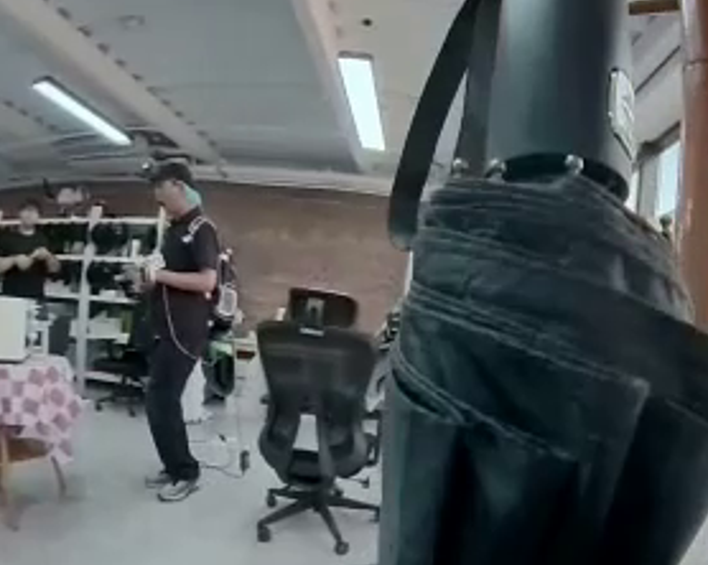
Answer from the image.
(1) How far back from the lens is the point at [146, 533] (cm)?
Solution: ~154.8 cm.
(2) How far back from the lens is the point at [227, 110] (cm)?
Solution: ~376.7 cm.
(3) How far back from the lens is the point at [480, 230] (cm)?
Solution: ~6.4 cm.
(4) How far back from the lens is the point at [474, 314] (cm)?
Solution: ~6.0 cm.
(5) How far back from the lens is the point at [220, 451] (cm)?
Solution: ~269.6 cm.
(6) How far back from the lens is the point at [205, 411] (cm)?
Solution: ~370.2 cm.
